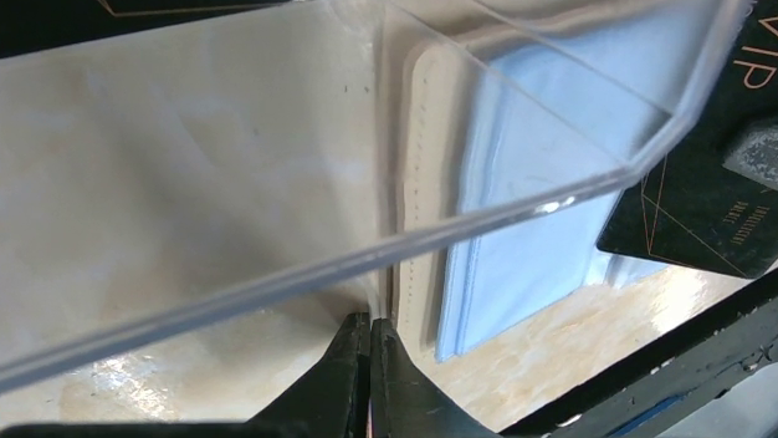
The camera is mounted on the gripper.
Sideways move to line up with the black credit card at 702,213, please.
a. 9.9 cm left b. 9.9 cm right
=> b.
Determine if the end effector, advanced 1.3 cm along its pointing direction, would still be short of the black credit card at 702,213.
a. Yes b. No
=> a.
